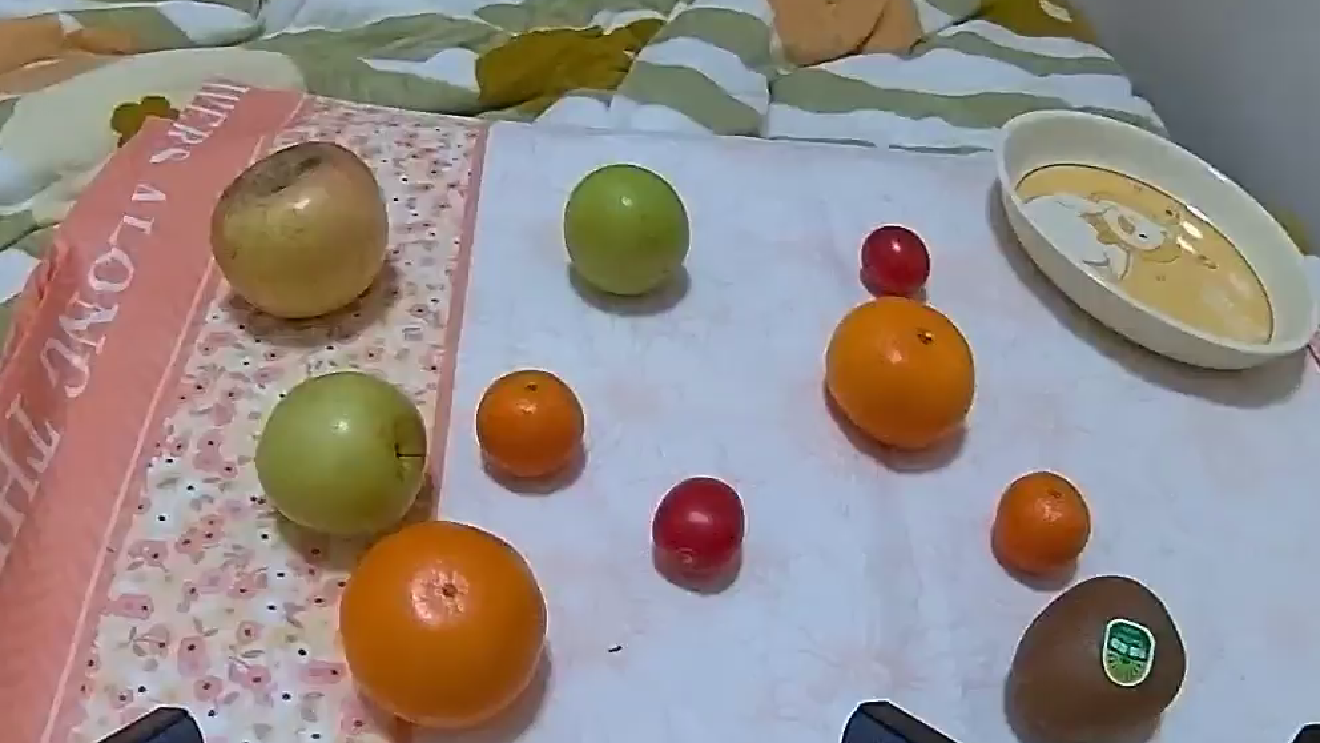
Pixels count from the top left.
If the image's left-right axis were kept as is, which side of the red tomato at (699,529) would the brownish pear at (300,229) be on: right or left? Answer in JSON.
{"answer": "left"}
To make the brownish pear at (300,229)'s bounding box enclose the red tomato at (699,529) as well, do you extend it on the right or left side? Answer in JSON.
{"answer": "right"}
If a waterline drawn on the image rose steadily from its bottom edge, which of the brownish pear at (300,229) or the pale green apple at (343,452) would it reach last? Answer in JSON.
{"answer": "the brownish pear"}
